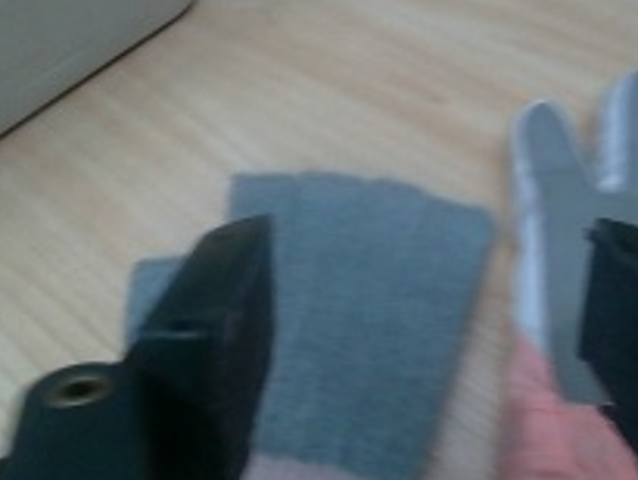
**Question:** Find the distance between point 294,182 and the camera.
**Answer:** around 9.5 inches

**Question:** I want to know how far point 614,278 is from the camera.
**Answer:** around 3.4 inches

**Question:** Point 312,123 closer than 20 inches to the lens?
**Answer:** yes

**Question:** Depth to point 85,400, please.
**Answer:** around 2.7 inches

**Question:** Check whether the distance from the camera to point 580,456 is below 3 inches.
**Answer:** no

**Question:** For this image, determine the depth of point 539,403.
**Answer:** around 6.4 inches

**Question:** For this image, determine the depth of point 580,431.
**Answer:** around 6.0 inches

